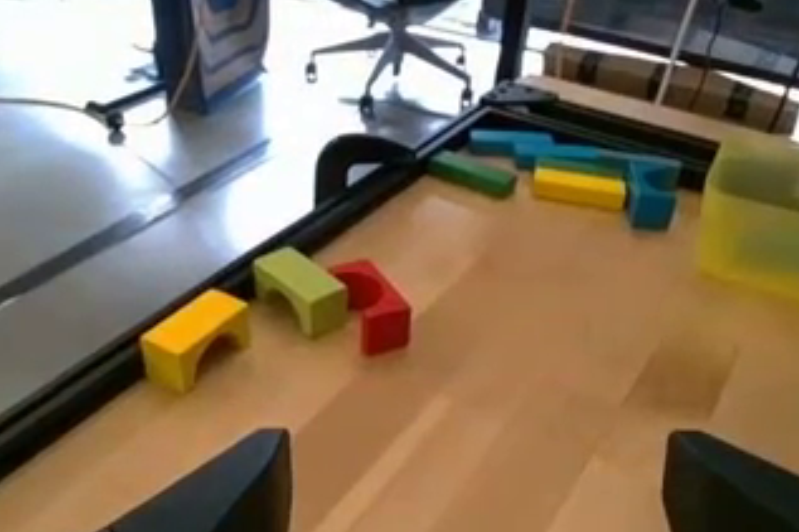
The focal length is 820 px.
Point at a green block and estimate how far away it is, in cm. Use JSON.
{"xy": [291, 276], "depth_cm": 51.5}
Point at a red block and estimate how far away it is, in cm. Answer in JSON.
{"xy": [381, 306], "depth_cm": 49.8}
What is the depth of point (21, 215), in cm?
232.3
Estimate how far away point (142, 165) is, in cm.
261.3
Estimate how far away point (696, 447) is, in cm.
9.8
